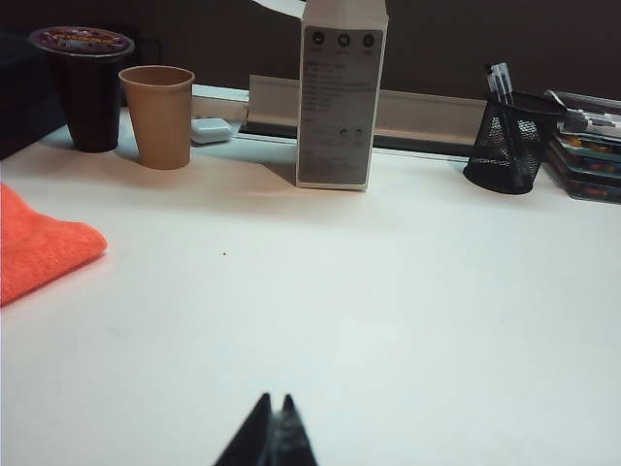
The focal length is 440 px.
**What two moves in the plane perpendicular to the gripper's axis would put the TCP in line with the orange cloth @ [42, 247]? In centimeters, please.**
left 19.1, down 8.3

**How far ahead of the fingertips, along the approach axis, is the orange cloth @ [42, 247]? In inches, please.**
8.2

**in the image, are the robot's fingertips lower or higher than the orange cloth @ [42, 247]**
lower

